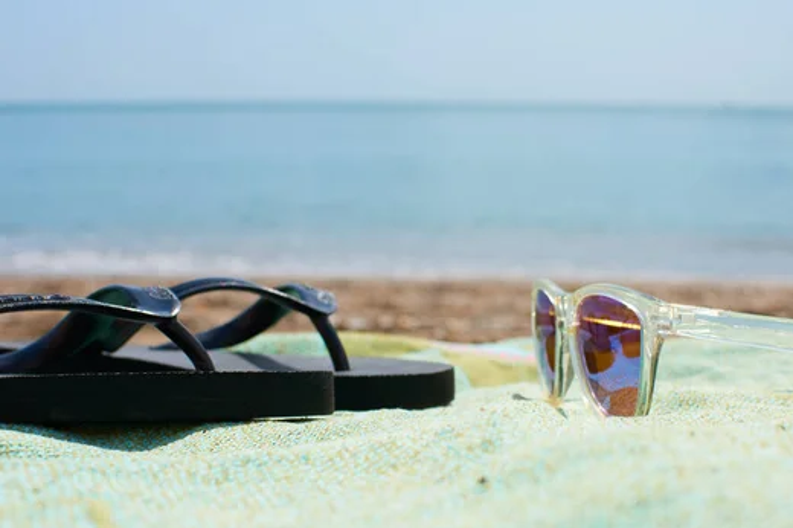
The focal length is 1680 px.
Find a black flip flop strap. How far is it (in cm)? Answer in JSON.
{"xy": [267, 313], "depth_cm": 71.8}
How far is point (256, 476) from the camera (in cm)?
47.5
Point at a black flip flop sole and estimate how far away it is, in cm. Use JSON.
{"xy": [348, 383], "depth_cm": 64.1}
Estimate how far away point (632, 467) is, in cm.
43.0
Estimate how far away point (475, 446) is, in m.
0.465
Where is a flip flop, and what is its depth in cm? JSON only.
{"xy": [317, 309], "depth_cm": 68.4}
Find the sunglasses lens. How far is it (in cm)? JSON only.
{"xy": [610, 353], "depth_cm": 59.2}
